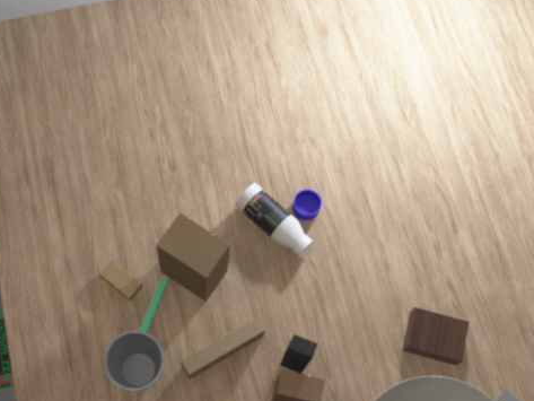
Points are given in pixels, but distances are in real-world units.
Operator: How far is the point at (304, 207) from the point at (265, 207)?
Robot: approximately 7.4 cm
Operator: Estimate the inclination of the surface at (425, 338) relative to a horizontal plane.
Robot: approximately 0 degrees
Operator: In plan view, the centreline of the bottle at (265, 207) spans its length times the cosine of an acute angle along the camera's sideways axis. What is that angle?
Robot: approximately 43 degrees
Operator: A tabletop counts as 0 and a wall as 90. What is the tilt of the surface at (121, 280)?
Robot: approximately 1 degree
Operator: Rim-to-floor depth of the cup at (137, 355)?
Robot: approximately 7.5 cm
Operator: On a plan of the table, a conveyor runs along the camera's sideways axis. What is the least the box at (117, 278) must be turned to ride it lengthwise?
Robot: approximately 37 degrees
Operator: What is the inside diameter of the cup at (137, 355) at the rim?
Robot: approximately 7.3 cm
